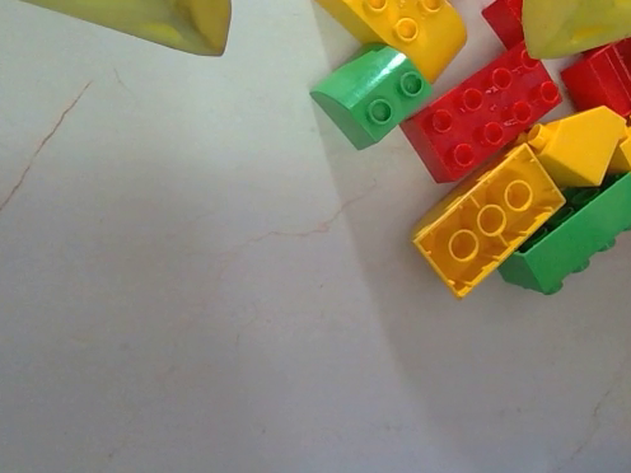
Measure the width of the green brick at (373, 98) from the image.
3.8 cm.
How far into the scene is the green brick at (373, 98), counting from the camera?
18.3 cm.
